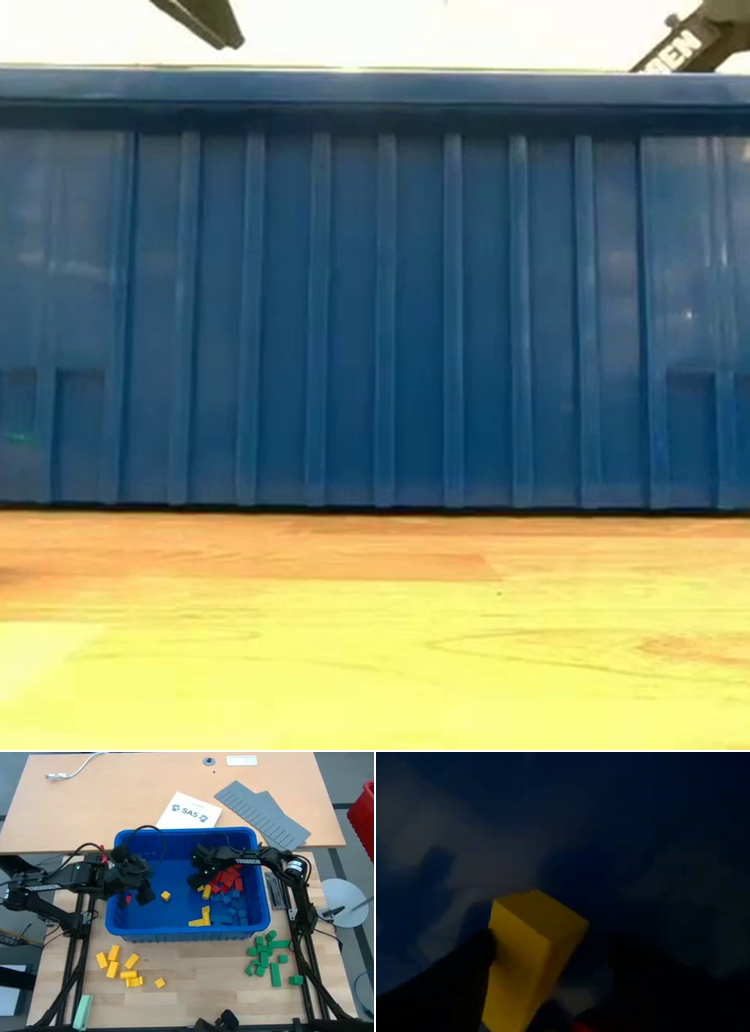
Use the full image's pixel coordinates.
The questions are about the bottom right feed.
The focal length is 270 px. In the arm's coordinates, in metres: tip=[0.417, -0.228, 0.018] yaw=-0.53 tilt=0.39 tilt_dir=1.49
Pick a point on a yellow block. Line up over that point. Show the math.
Yellow block: at (531, 960)
Going straight down, the gripper lands at: (551, 940)
Error right in the image ≈ -0.005 m
Error up in the image ≈ -0.003 m
Image right, in the arm's axes = (cos(yaw), sin(yaw)) = (cos(-0.53), sin(-0.53)) = (0.863, -0.506)
Image up, in the arm's axes = (-sin(yaw), cos(yaw)) = (0.506, 0.863)
Move = error right · image right + error up · image up = -0.005 · (0.863, -0.506) + (-0.003) · (0.506, 0.863) = (-0.006, 0.000) m
New position = tip + move = (0.417, -0.228) + (-0.006, 0.000) = (0.411, -0.228) m
Length of the move = √((-0.006)² + 0.000²) = 0.006 m
Lined up already (within 0.02 m)? 0.006 < 0.02, so yes
